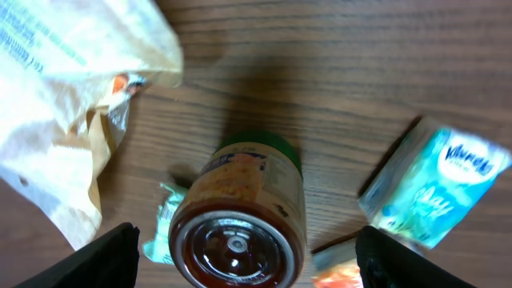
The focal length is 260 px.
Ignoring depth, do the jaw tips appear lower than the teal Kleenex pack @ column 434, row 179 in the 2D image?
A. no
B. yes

B. yes

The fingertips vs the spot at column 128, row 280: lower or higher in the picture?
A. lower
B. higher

B. higher

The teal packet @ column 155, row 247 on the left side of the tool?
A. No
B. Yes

B. Yes

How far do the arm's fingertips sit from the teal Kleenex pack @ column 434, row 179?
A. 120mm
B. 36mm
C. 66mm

A. 120mm

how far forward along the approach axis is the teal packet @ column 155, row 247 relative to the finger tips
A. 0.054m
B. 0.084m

B. 0.084m

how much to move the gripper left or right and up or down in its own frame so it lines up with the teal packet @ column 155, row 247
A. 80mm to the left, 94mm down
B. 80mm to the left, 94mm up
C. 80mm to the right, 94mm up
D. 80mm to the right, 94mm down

A. 80mm to the left, 94mm down

